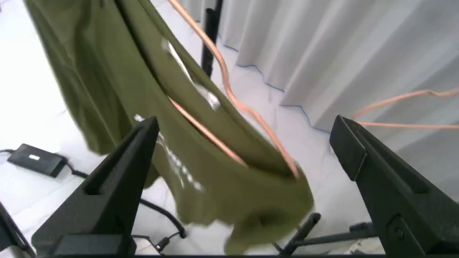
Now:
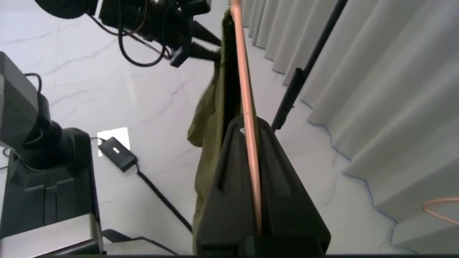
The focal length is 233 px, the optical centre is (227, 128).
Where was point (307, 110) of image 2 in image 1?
[233, 53]
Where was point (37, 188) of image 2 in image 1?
out of view
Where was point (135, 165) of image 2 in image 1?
[67, 165]
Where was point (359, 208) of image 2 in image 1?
[300, 132]
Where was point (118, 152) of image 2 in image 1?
[38, 158]
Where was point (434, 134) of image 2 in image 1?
[346, 47]
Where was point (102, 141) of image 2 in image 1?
[11, 152]
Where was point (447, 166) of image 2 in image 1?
[360, 74]
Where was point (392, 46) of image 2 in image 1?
out of view
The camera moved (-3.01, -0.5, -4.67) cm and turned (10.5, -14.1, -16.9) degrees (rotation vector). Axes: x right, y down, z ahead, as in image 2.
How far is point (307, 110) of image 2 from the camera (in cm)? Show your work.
Match in image 1: (233, 53)
Lens distortion: small
Without the rotation = (233, 53) rotated by (-10.5, 14.1, 16.9) degrees = (306, 109)
Shift in x = 306 - 307 = -1 px, too small to triangulate
Depth by eye ~ 166.2 cm
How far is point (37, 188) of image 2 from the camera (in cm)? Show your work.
Match in image 1: out of view, so can't triangulate
Depth by eye ~ 44.9 cm
